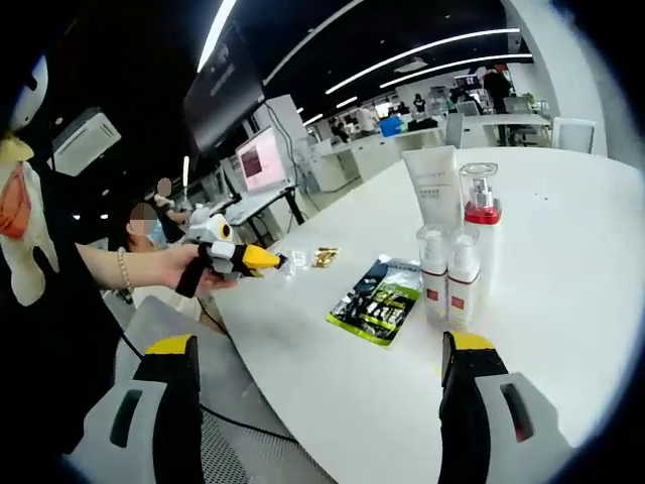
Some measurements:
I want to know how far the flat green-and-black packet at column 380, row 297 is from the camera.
11.7 inches
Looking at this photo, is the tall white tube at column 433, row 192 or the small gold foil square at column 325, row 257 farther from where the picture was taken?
the small gold foil square
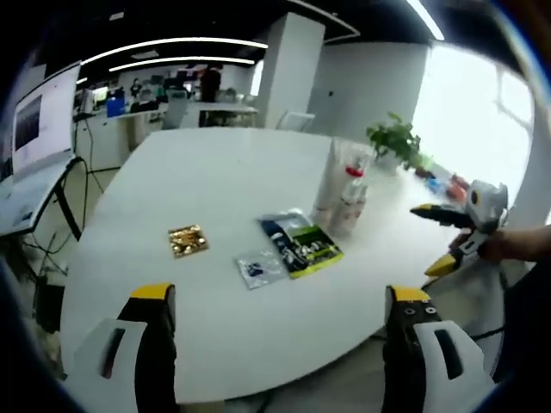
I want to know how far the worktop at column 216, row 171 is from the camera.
20.7 inches
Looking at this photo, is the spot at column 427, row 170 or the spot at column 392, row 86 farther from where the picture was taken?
the spot at column 392, row 86
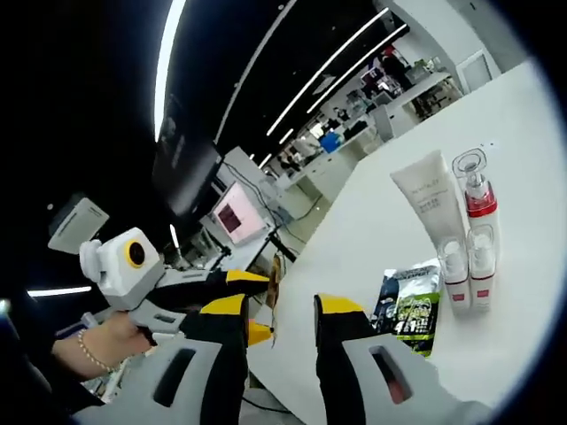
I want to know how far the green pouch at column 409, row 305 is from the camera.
7.9 inches
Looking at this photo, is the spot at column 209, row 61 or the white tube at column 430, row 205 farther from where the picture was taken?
the spot at column 209, row 61
